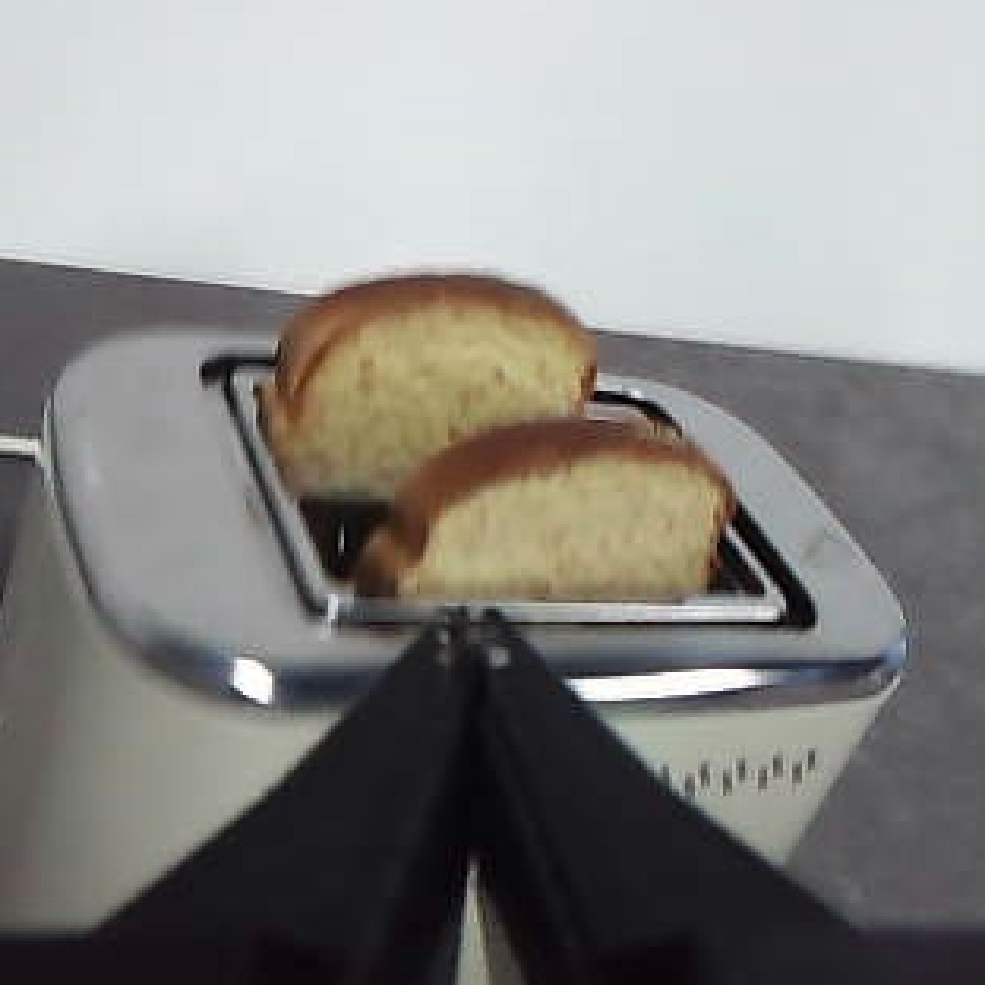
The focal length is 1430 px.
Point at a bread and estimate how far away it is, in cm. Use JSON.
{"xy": [399, 367], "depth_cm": 41.9}
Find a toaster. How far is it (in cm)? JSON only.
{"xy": [187, 636], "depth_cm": 33.0}
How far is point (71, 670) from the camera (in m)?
0.350
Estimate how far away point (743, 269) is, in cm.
102.4
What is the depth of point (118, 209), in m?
0.821
